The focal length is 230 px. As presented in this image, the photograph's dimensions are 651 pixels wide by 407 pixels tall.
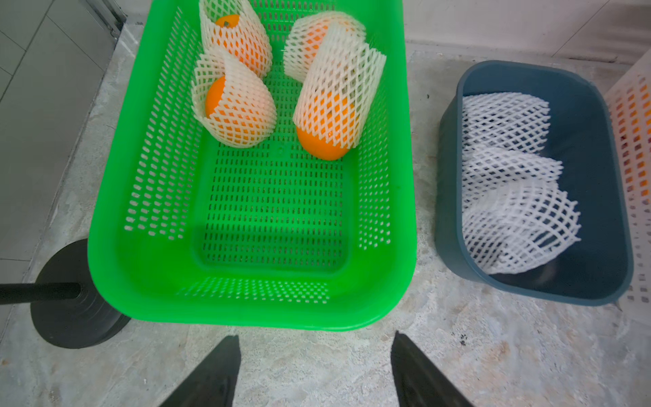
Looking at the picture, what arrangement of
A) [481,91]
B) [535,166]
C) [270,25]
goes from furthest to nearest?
[270,25]
[481,91]
[535,166]

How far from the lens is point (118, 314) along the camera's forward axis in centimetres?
24.4

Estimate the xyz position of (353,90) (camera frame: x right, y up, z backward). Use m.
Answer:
(0.035, 0.113, -0.226)

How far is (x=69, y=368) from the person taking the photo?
24.4cm

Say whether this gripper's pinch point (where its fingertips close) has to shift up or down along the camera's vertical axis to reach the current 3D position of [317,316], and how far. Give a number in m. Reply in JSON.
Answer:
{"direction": "down", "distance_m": 0.023}

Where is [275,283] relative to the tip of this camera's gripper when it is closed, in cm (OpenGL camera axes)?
(-4.6, -2.2, -14.6)

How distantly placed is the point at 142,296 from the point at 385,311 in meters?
0.187

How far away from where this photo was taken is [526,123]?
0.851 ft

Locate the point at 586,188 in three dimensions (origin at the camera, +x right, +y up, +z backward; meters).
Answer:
(0.294, 0.023, -0.249)

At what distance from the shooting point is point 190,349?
0.818ft

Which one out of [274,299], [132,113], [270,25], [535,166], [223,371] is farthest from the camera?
[270,25]

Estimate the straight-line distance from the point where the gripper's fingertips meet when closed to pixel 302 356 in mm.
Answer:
182

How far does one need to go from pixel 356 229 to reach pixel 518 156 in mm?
191

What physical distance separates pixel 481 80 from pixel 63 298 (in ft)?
1.692

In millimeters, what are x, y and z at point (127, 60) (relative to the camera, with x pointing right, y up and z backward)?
(-285, 211, -340)

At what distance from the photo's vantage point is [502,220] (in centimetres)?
22.3

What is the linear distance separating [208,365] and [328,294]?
0.469 ft

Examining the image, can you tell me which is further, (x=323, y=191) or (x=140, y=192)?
(x=323, y=191)

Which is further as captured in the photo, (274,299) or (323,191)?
(323,191)

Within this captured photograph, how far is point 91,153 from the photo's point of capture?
0.996ft

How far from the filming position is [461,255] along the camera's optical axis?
21.2 centimetres

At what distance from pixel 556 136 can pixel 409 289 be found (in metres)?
0.263

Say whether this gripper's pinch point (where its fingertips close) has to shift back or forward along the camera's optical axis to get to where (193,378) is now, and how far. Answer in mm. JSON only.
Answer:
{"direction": "back", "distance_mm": 27}

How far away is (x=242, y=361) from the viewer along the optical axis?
0.247 meters

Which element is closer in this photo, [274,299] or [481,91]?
[274,299]

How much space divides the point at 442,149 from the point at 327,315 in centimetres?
23.6

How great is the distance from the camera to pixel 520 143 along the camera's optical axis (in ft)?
0.852
